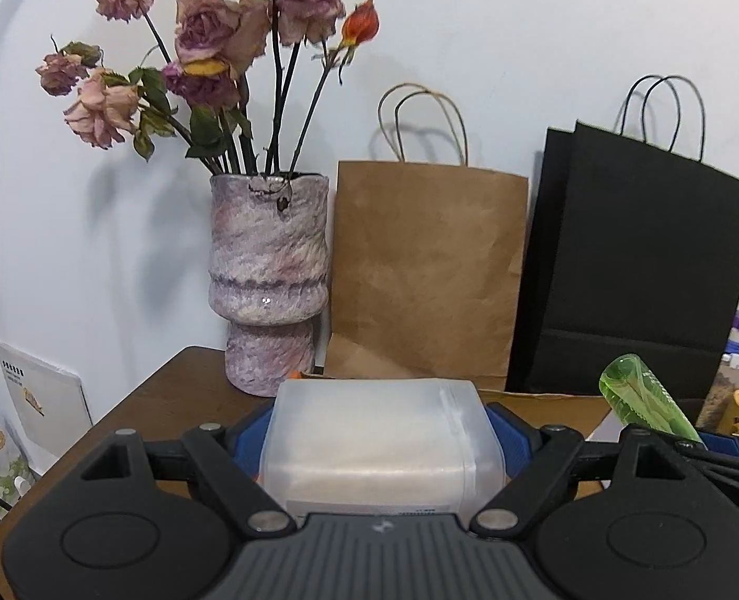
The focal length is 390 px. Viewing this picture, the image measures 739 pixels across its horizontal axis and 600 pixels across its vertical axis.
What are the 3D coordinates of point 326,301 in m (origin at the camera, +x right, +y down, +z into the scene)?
(-0.047, 0.001, 0.426)

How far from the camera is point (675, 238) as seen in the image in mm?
298

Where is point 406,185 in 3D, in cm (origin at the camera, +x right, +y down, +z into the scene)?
(3.7, -11.8, 39.0)

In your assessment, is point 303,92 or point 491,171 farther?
point 303,92

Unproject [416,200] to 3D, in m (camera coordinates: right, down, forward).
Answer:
(0.047, -0.102, 0.390)

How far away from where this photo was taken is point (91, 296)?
573mm

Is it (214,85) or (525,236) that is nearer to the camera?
(214,85)

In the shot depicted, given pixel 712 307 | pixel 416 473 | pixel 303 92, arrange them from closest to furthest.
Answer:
pixel 416 473 < pixel 712 307 < pixel 303 92

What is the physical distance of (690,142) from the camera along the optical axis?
35.1 centimetres

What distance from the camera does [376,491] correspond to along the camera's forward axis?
0.304 feet

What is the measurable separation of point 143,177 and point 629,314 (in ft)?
2.123

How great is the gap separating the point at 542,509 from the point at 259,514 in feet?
0.173

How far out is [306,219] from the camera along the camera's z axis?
1.212 feet

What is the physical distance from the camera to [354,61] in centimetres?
40.1

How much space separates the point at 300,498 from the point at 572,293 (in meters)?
0.326

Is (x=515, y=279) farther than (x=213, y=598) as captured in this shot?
Yes

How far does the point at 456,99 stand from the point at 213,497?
446 millimetres

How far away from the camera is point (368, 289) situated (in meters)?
0.422

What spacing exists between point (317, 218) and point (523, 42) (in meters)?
0.321

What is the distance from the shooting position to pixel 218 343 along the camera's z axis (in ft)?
1.790

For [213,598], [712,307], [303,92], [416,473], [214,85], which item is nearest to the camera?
[213,598]

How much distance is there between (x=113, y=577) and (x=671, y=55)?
63.0cm

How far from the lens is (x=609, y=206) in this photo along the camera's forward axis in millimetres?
307
